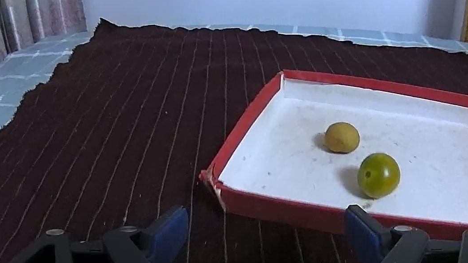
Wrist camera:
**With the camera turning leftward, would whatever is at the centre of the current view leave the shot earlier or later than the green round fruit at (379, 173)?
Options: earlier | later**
later

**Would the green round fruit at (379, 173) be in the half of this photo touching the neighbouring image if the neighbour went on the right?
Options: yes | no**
yes

